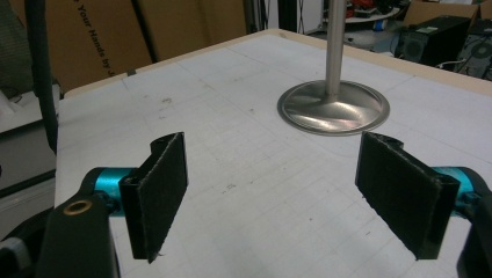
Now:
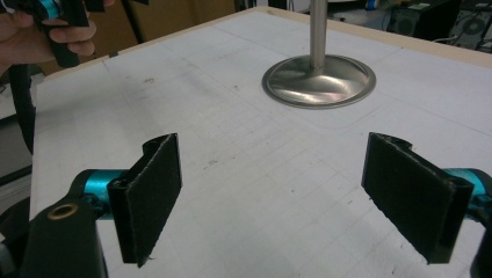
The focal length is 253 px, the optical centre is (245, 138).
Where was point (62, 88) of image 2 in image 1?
[82, 105]
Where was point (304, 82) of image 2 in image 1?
[319, 108]
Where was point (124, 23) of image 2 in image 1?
[139, 40]
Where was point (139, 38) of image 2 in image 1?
[153, 57]
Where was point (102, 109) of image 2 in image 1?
[122, 127]
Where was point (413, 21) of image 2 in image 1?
[421, 44]
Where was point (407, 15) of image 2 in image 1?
[415, 38]
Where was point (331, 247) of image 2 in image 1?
out of view
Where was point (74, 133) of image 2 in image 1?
[95, 151]
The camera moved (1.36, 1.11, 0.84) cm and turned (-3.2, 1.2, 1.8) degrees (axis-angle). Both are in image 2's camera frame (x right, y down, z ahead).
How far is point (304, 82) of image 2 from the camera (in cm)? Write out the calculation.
Same point in image 1: (319, 108)
Lens distortion: small
Corrected for the turn = (319, 108) rotated by (3.2, -1.2, -1.8) degrees = (313, 92)
Parallax in y = 92 − 82 = 10 px
Pixels from centre = 92 − 138 = -46 px
Depth = (focal length × move down − pixels from centre × move ahead) ÷ parallax = (253 × 1.11 − (-46) × 0.84) ÷ 10 = (280.83 − (-38.64)) ÷ 10 = 319.47 ÷ 10 = 31.9 cm
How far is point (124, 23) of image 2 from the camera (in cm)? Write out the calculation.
Same point in image 1: (139, 40)
Lens distortion: small
Corrected for the turn = (139, 40) rotated by (3.2, -1.2, -1.8) degrees = (127, 26)
Parallax in x = 127 − 124 = 3 px, too small to triangulate
Depth ≈ 150.1 cm
